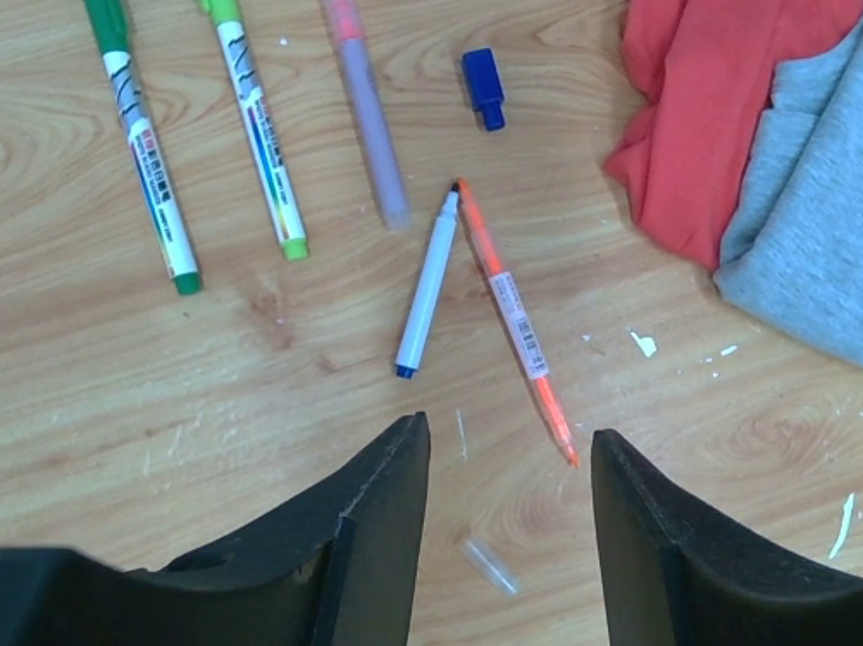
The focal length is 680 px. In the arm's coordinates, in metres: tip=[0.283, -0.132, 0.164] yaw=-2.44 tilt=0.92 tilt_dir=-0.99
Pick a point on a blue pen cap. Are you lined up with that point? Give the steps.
Blue pen cap: at (484, 88)
Where the gripper would land if lowered vertically: (455, 403)
Gap right in the picture ≈ 0.008 m
Gap up in the picture ≈ 0.136 m
Picture right, in the arm's axes = (cos(yaw), sin(yaw)) = (cos(-2.44), sin(-2.44)) = (-0.764, -0.645)
Picture up, in the arm's axes = (-sin(yaw), cos(yaw)) = (0.645, -0.764)
Move = gap right * picture right + gap up * picture up = 0.008 * (-0.764, -0.645) + 0.136 * (0.645, -0.764) = (0.082, -0.109) m
New position = tip + move = (0.283, -0.132) + (0.082, -0.109) = (0.365, -0.241) m
Length of the move = sqrt(0.082^2 + (-0.109)^2) = 0.136 m
Lined up (within 0.02 m)? 0.136 >= 0.02, so no
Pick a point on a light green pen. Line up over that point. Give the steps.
Light green pen: at (245, 93)
Where the gripper would land if lowered vertically: (455, 403)
Gap right in the picture ≈ -0.090 m
Gap up in the picture ≈ 0.126 m
Picture right, in the arm's axes = (cos(yaw), sin(yaw)) = (cos(-2.44), sin(-2.44)) = (-0.764, -0.645)
Picture up, in the arm's axes = (-sin(yaw), cos(yaw)) = (0.645, -0.764)
Move = gap right * picture right + gap up * picture up = -0.090 * (-0.764, -0.645) + 0.126 * (0.645, -0.764) = (0.150, -0.038) m
New position = tip + move = (0.283, -0.132) + (0.150, -0.038) = (0.433, -0.170) m
Length of the move = sqrt(0.150^2 + (-0.038)^2) = 0.155 m
Lined up before moving (within 0.02 m)? 0.155 >= 0.02, so no
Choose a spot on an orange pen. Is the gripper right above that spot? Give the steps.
Orange pen: at (515, 317)
Where the gripper would land if lowered vertically: (455, 403)
Gap right in the picture ≈ 0.025 m
Gap up in the picture ≈ 0.038 m
Picture right, in the arm's axes = (cos(yaw), sin(yaw)) = (cos(-2.44), sin(-2.44)) = (-0.764, -0.645)
Picture up, in the arm's axes = (-sin(yaw), cos(yaw)) = (0.645, -0.764)
Move = gap right * picture right + gap up * picture up = 0.025 * (-0.764, -0.645) + 0.038 * (0.645, -0.764) = (0.005, -0.045) m
New position = tip + move = (0.283, -0.132) + (0.005, -0.045) = (0.288, -0.177) m
Length of the move = sqrt(0.005^2 + (-0.045)^2) = 0.045 m
Lined up (within 0.02 m)? 0.045 >= 0.02, so no
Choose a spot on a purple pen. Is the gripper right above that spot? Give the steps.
Purple pen: at (364, 85)
Where the gripper would land if lowered vertically: (455, 403)
Gap right in the picture ≈ -0.043 m
Gap up in the picture ≈ 0.133 m
Picture right, in the arm's axes = (cos(yaw), sin(yaw)) = (cos(-2.44), sin(-2.44)) = (-0.764, -0.645)
Picture up, in the arm's axes = (-sin(yaw), cos(yaw)) = (0.645, -0.764)
Move = gap right * picture right + gap up * picture up = -0.043 * (-0.764, -0.645) + 0.133 * (0.645, -0.764) = (0.119, -0.074) m
New position = tip + move = (0.283, -0.132) + (0.119, -0.074) = (0.402, -0.206) m
Length of the move = sqrt(0.119^2 + (-0.074)^2) = 0.140 m
Lined up (within 0.02 m)? 0.140 >= 0.02, so no
